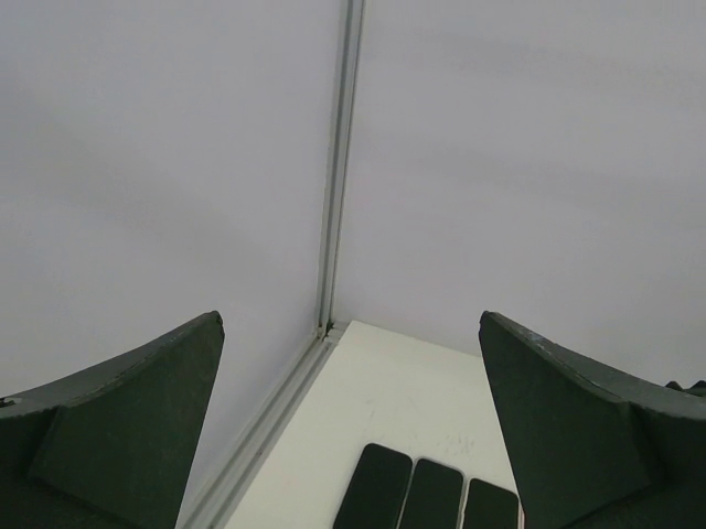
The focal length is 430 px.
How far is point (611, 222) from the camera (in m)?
0.684
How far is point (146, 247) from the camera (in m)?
0.387
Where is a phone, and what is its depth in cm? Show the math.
Location: (371, 506)
Edge pixels: (349, 484), (402, 502)
Size in pixels = √((402 − 349)² + (502 − 484)²) = 56 px
True size ≈ 7.5 cm
Distance from the camera = focal length × true size ÷ size in pixels = 430 × 7.5 ÷ 56 = 57.6 cm
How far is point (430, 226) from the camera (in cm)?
78.7
